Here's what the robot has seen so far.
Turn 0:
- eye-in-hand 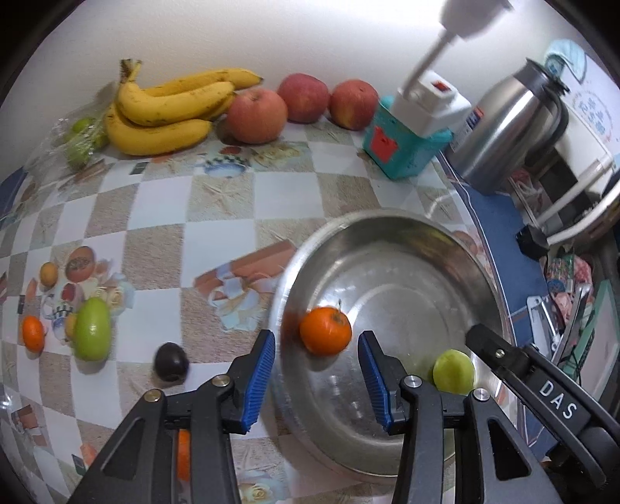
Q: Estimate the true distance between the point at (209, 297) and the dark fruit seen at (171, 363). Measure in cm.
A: 6.1 centimeters
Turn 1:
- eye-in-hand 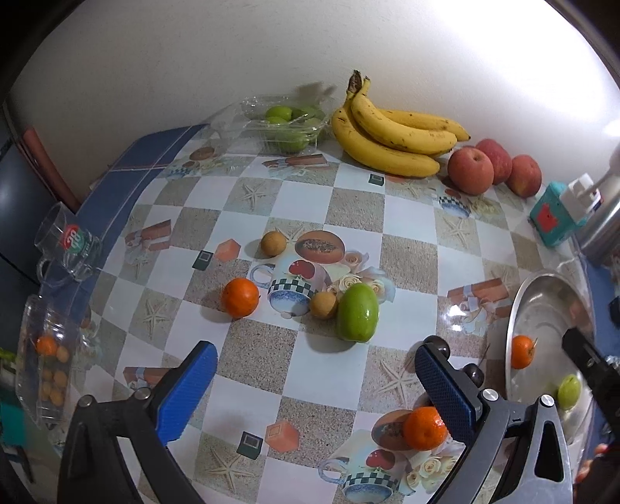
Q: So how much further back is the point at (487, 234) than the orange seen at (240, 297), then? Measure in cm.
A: 5.3 centimeters
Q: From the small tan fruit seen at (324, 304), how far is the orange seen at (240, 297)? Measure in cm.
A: 7.3 centimeters
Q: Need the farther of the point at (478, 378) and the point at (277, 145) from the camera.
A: the point at (277, 145)
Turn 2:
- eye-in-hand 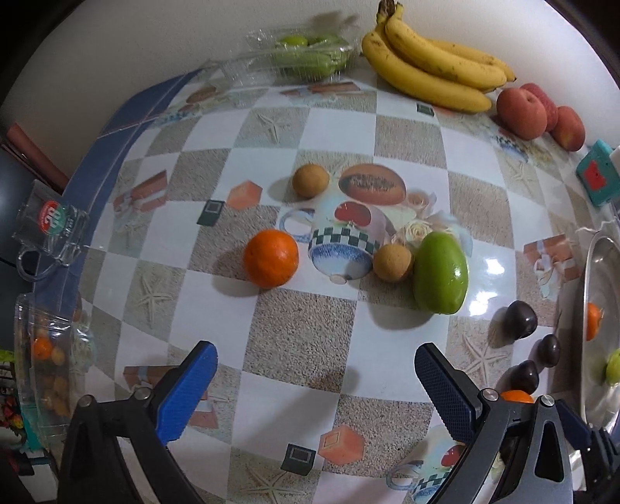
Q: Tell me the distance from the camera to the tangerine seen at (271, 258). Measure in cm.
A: 13.5 centimeters
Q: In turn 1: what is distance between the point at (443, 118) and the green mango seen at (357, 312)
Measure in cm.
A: 32.7 centimeters
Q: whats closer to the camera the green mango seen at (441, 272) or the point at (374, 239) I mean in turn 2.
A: the green mango seen at (441, 272)
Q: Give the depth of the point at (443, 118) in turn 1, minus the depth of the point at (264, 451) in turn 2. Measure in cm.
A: 14.1 centimeters
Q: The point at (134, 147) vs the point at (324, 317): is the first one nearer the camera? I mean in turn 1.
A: no
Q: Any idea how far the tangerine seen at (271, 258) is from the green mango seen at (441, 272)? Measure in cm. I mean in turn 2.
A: 9.7 centimeters
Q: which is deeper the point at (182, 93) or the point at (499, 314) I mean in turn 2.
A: the point at (182, 93)
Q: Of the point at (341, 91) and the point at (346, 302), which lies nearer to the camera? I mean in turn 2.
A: the point at (346, 302)
